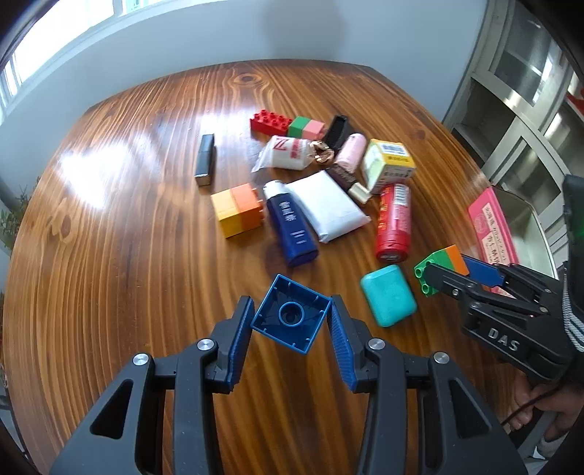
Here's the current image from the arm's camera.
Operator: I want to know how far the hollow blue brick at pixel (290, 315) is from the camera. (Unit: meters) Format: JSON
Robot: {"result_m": 0.11}
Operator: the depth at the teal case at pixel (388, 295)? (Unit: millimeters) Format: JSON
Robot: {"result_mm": 178}
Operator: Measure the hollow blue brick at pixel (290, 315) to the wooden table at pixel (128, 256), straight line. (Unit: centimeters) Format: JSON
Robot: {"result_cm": 19}
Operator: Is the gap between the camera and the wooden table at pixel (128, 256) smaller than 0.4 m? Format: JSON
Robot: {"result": true}
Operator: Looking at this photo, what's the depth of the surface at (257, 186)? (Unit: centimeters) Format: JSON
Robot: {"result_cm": 24}
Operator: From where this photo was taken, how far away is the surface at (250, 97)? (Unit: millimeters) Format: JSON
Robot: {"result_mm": 356}
